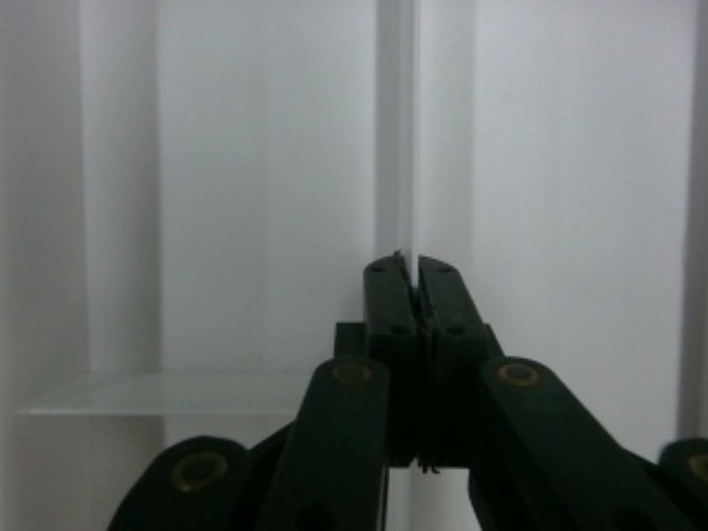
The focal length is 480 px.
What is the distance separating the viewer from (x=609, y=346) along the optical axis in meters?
0.187

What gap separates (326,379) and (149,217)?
0.456 ft

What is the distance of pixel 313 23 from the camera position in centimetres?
18.1

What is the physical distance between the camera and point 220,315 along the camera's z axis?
188mm

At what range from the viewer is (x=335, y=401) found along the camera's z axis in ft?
0.228

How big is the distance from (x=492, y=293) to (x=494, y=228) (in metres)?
0.025

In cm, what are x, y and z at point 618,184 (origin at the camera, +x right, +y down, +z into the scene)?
(10.3, -3.1, 18.4)

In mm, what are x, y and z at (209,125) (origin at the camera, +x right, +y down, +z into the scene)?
(-55, -54, 185)

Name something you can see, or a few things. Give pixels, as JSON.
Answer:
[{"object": "white divider", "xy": [412, 142]}]

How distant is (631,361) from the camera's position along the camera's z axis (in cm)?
18.8

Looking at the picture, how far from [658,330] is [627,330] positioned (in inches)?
0.49

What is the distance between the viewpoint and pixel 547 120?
0.183 meters

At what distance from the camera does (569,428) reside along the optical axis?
63mm

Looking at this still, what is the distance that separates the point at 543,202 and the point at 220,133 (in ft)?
0.417

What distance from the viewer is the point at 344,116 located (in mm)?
183
